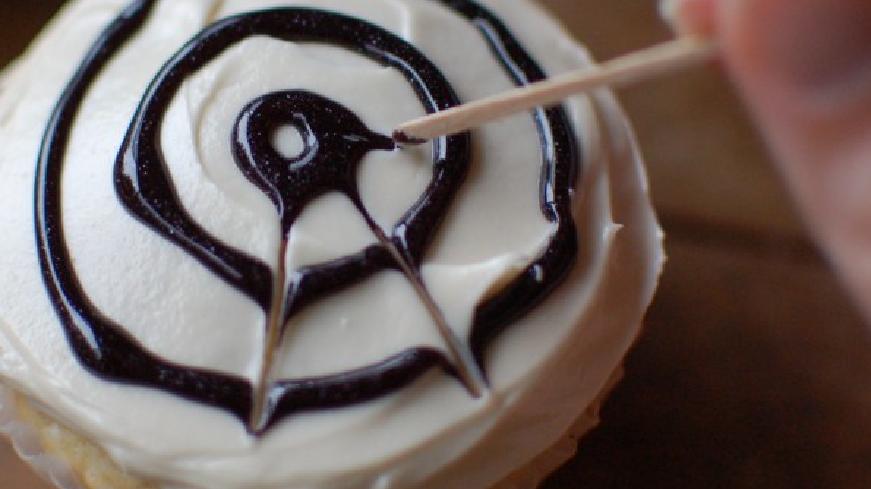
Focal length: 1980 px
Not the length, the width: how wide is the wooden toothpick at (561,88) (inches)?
Approx. 0.1 in.

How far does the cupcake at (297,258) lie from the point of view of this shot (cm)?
Approx. 19.5 cm.

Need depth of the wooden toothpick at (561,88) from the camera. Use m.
Approx. 0.185 m.

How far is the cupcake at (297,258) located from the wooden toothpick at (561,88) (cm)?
Approx. 3.1 cm.

